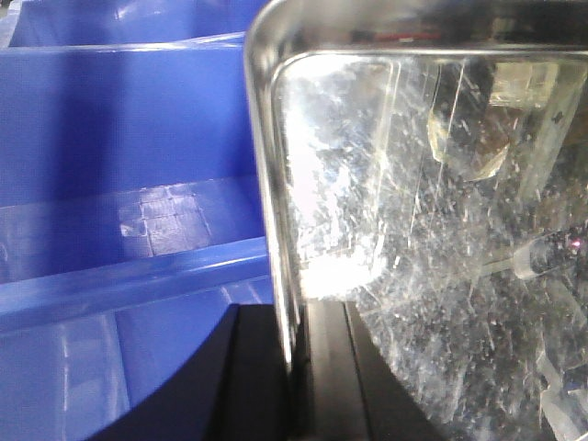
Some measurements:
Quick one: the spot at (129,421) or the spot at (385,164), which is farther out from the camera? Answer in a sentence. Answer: The spot at (385,164) is further.
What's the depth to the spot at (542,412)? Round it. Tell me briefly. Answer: Depth: 18 cm.
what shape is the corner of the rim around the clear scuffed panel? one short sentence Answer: The corner of the rim is rounded.
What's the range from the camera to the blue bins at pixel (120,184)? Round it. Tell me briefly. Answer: 52 cm, roughly.
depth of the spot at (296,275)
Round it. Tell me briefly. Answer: Around 16 cm.
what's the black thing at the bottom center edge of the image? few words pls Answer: the gripper's fingers
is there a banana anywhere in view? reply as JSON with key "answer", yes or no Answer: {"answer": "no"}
